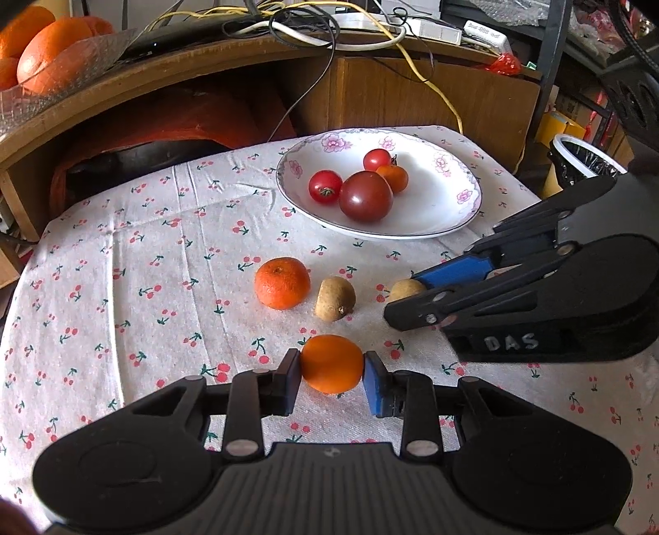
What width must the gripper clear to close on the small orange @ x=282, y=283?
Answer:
35 mm.
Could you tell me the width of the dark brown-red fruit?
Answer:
41 mm.
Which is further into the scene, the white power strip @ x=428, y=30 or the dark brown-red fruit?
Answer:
The white power strip.
